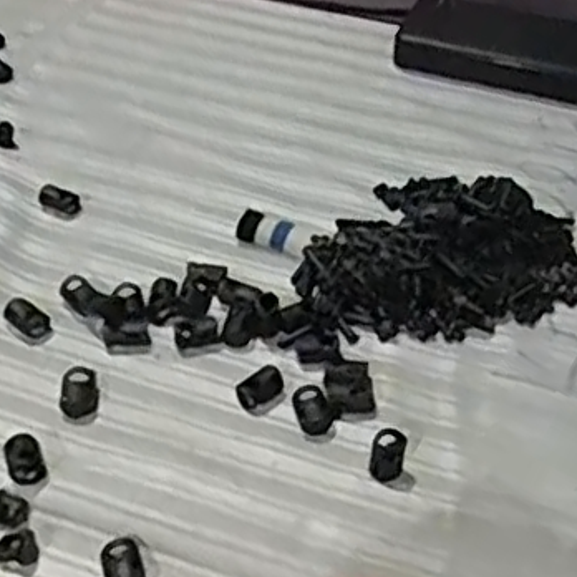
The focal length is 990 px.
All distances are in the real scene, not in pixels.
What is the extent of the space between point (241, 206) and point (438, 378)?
149mm

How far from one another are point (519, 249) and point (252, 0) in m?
0.309

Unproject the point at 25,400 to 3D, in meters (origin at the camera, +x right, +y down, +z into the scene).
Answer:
(-0.109, 0.046, 0.427)

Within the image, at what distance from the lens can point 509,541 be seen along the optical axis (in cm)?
37.2

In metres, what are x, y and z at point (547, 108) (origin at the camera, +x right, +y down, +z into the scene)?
(0.154, -0.106, 0.570)

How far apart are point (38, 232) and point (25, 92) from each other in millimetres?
130

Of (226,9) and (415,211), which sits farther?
(226,9)

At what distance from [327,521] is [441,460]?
55 mm

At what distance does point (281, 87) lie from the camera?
60.8 centimetres

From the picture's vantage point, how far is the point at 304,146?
558 mm

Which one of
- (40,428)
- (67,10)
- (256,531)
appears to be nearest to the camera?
(256,531)

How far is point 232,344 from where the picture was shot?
17.65 inches

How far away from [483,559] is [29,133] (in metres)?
0.351

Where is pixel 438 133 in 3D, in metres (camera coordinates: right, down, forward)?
(0.087, -0.090, 0.563)

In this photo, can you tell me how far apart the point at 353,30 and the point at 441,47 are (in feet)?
0.229

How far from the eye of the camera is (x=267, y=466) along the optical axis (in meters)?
0.402

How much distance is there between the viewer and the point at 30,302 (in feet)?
1.510

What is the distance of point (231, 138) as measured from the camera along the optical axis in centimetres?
56.5

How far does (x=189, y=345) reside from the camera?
17.72 inches

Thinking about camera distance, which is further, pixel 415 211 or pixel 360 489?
pixel 415 211

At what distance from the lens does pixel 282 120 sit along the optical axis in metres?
0.581

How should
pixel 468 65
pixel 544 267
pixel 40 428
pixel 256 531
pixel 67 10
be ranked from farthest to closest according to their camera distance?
1. pixel 67 10
2. pixel 468 65
3. pixel 544 267
4. pixel 40 428
5. pixel 256 531
